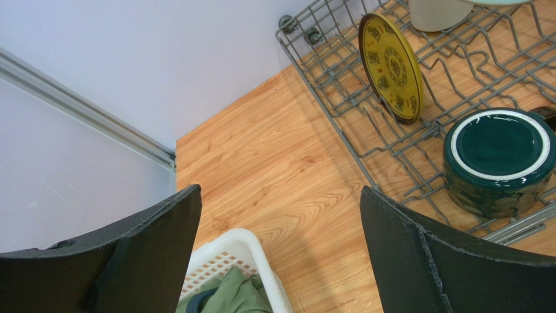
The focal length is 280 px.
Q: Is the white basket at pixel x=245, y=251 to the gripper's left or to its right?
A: left
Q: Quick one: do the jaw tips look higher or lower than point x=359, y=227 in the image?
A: higher
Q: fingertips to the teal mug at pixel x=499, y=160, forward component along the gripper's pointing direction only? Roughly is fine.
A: 7 cm
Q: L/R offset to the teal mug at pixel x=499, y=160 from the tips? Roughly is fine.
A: right by 19 cm
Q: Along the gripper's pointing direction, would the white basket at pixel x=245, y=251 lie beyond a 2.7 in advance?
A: no
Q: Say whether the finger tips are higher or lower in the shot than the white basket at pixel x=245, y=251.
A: higher
